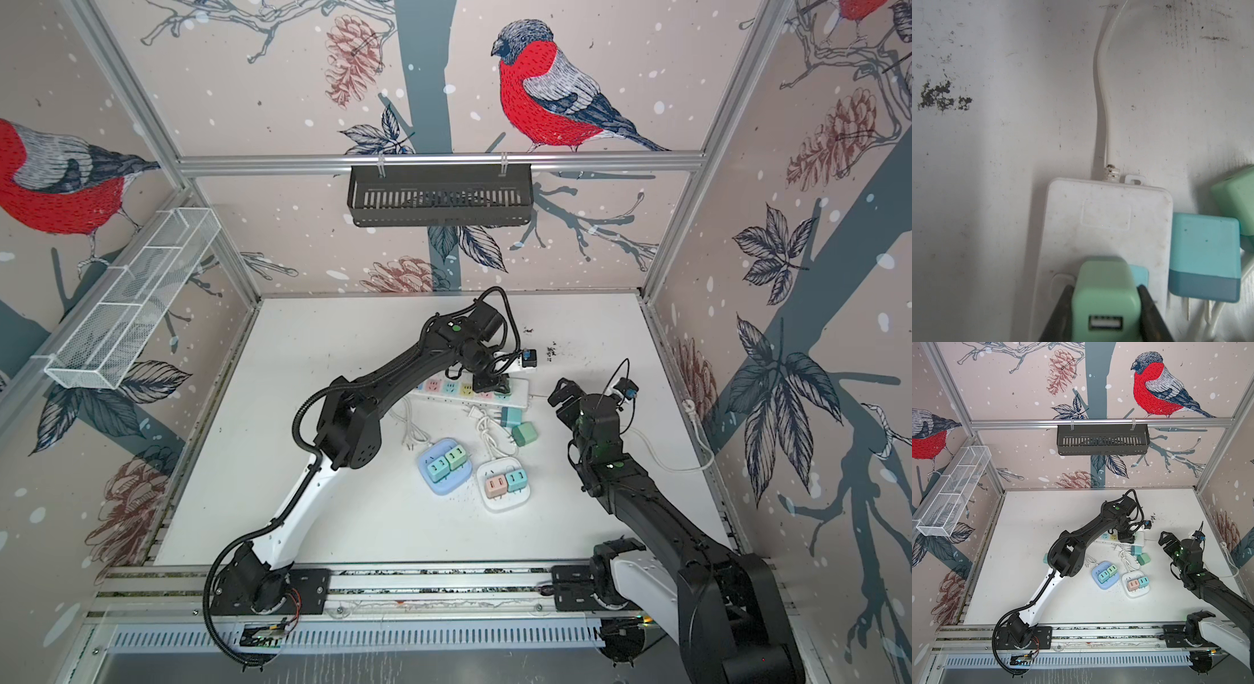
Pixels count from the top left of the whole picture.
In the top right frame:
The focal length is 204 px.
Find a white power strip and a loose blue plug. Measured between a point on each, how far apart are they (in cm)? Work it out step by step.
White power strip: pixel (1104, 220), depth ≈ 12.2 cm
Loose blue plug: pixel (1204, 251), depth ≈ 12.1 cm
Offset in the image plane ≈ 6.2 cm
Depth offset = 12.2 - 12.1 = 0.1 cm
Distance = √(offset in the image plane² + depth offset²) = √(6.2² + 0.1²) = 6.2 cm
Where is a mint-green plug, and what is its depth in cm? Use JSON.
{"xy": [1105, 302], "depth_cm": 7.3}
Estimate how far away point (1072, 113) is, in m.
0.162
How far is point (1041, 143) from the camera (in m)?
0.161
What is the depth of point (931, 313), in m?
0.154
